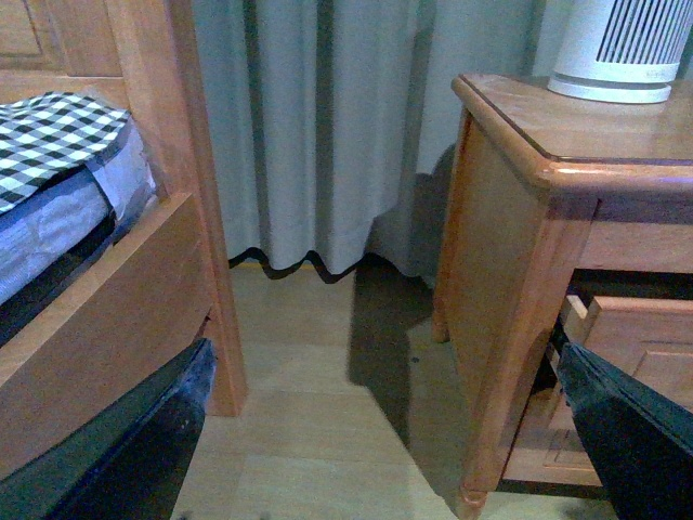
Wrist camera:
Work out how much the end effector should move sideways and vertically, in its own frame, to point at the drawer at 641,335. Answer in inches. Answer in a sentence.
The gripper should go 9.7 inches to the right and 6.6 inches down.

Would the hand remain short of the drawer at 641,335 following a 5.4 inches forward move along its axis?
Yes

